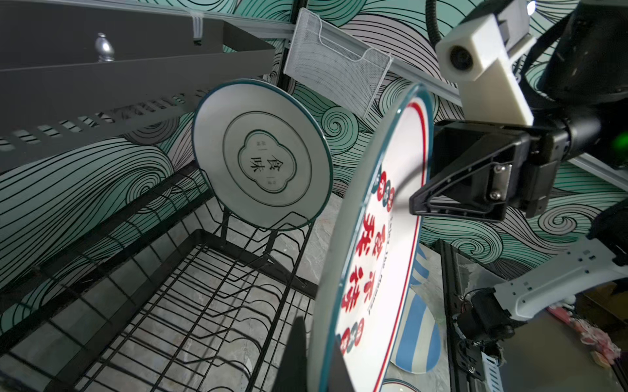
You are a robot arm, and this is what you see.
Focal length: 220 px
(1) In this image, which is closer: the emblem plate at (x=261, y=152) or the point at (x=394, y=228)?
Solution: the point at (x=394, y=228)
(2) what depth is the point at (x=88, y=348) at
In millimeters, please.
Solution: about 307 mm
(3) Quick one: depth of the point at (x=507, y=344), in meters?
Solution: about 0.584 m
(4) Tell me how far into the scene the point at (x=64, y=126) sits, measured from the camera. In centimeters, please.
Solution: about 16.1 cm
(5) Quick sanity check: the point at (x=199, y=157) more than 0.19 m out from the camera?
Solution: yes
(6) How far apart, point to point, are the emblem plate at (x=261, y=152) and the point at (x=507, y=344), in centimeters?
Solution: about 78.2 cm
